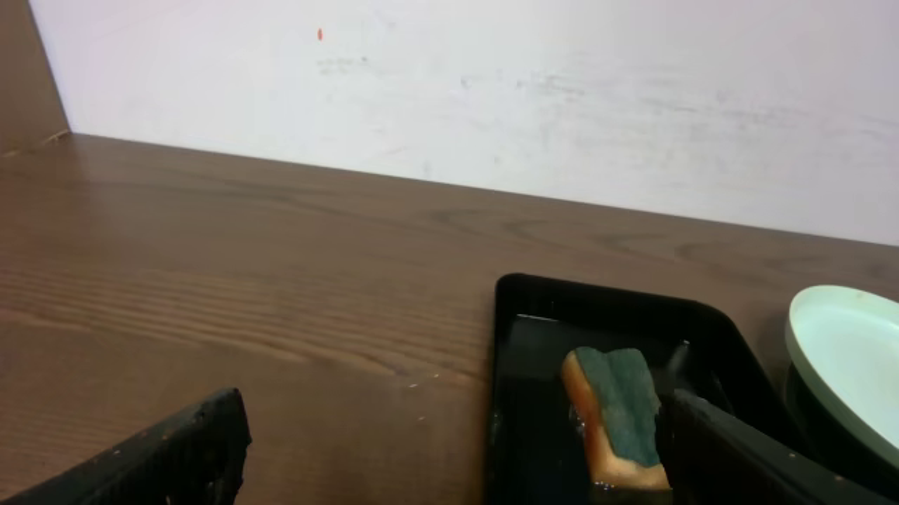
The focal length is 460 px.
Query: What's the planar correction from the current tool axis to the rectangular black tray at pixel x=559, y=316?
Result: Right 8.9 cm and down 14.2 cm
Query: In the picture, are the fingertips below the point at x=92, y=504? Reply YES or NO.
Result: NO
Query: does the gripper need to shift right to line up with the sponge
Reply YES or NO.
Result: YES
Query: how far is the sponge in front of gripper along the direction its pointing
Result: 15.7 cm
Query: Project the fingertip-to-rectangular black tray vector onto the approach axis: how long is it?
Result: 24.8 cm
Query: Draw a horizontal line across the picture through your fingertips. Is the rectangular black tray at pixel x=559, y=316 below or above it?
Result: Above
